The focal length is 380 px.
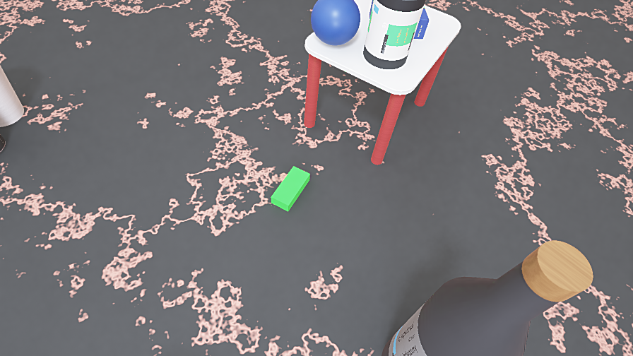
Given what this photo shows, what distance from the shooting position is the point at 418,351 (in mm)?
335

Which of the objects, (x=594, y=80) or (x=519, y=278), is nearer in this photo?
(x=519, y=278)

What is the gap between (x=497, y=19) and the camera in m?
0.923

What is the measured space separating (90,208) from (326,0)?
0.434 metres

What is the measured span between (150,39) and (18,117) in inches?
11.03

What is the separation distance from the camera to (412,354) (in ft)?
1.142

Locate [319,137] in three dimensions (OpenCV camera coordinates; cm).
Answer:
(0.5, -7.0, 65.6)

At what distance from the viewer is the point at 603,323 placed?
0.503m

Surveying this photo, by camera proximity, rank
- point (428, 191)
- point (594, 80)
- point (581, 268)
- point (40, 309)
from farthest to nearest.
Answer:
point (594, 80), point (428, 191), point (40, 309), point (581, 268)

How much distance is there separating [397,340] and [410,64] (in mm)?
352

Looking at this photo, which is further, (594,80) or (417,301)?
(594,80)

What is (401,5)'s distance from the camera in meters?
0.441

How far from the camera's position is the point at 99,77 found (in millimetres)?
701

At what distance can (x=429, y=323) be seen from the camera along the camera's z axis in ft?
1.009

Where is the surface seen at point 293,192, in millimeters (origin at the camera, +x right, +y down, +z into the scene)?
(-34, 21, 567)

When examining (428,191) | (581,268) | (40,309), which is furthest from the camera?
(428,191)

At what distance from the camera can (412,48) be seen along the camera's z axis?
547 millimetres

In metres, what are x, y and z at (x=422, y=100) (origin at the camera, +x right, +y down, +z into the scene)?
(0.196, -0.144, 0.710)

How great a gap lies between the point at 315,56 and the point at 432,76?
244 millimetres

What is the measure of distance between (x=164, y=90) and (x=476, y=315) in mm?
629

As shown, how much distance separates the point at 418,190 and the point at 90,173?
0.506 meters

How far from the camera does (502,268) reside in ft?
1.769

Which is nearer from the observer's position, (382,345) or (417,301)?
(382,345)
